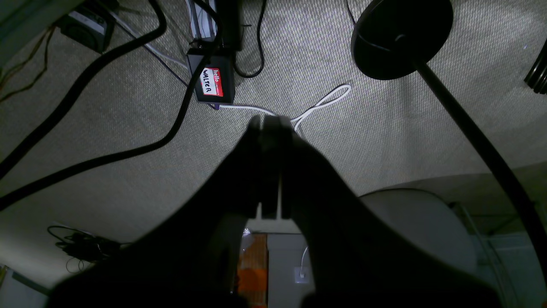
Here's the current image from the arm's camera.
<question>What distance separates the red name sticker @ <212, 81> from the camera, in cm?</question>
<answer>54.6 cm.</answer>
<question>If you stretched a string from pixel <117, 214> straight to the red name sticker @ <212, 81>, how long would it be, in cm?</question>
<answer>108.2 cm.</answer>
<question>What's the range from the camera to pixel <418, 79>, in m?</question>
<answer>0.657 m.</answer>
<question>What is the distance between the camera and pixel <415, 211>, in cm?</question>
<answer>104.1 cm.</answer>
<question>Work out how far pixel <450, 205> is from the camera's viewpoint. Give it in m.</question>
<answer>1.189 m.</answer>
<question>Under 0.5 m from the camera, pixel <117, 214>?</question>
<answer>Nope.</answer>
